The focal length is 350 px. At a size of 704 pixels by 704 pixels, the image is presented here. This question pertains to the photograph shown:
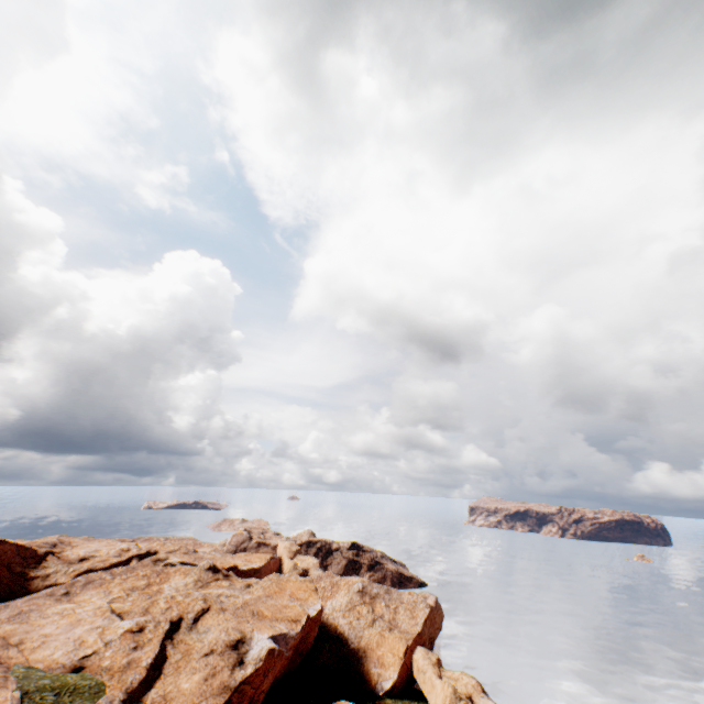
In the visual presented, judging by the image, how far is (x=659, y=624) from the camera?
76062 mm

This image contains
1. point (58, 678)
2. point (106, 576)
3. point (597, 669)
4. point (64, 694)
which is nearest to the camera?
point (64, 694)

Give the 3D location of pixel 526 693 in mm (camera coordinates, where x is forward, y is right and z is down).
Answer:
(48938, 24239, 47485)

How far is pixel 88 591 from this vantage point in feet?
157

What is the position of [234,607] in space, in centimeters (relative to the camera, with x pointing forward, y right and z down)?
(4409, -1467, 3204)

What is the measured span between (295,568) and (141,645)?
48.1 metres

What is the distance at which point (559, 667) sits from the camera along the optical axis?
5628 cm

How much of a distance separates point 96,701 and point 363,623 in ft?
130

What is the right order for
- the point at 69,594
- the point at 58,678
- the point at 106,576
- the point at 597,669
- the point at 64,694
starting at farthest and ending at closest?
the point at 597,669 > the point at 106,576 > the point at 69,594 > the point at 58,678 > the point at 64,694

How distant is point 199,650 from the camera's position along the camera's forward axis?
3512cm

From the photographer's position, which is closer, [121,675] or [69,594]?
[121,675]

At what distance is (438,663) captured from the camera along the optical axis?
155 ft

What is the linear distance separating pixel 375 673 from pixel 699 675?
2104 inches

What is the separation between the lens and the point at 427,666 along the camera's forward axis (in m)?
45.3

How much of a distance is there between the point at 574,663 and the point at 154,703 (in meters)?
63.8

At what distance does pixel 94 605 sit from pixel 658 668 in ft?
279

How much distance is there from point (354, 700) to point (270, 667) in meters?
16.2

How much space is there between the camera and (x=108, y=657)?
32.3 meters

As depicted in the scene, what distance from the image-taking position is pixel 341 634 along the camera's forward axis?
54.2m

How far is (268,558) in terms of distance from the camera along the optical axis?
255 ft

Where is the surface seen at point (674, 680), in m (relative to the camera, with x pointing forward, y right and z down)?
(54.25, 49.76, 50.61)

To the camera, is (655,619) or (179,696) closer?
(179,696)

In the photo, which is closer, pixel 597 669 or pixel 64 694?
pixel 64 694
